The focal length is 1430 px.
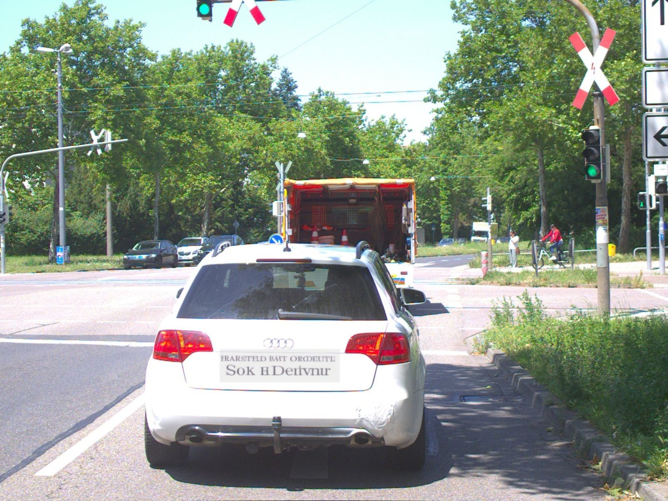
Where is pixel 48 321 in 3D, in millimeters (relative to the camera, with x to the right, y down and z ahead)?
(-4829, 1189, 24155)

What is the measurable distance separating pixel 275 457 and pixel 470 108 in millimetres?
61290

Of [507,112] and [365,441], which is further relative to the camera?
[507,112]

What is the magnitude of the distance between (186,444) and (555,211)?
64.5 meters

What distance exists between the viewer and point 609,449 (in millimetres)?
9428

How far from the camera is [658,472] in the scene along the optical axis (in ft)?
26.6

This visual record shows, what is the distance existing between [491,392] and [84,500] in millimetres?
6444

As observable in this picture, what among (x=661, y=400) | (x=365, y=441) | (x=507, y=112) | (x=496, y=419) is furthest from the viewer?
(x=507, y=112)

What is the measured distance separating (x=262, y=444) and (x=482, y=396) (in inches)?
225

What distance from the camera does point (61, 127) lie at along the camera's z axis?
3078 inches

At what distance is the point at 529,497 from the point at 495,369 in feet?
25.1

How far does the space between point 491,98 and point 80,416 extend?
5804cm

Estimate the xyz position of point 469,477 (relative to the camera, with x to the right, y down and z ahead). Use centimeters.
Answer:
(85, 142, 901)

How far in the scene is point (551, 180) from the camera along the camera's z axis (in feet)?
234

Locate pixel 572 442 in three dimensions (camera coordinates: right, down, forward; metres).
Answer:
(1.72, 1.38, 10.38)

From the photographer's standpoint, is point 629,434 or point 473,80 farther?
point 473,80

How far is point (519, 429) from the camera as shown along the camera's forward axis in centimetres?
1118

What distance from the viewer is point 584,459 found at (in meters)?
9.73

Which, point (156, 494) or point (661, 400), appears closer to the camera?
point (156, 494)

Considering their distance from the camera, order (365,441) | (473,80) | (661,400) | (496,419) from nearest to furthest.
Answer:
1. (365,441)
2. (661,400)
3. (496,419)
4. (473,80)

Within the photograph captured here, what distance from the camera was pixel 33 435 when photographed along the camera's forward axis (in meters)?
10.6

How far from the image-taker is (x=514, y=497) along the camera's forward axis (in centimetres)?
831

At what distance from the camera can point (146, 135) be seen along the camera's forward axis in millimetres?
76366
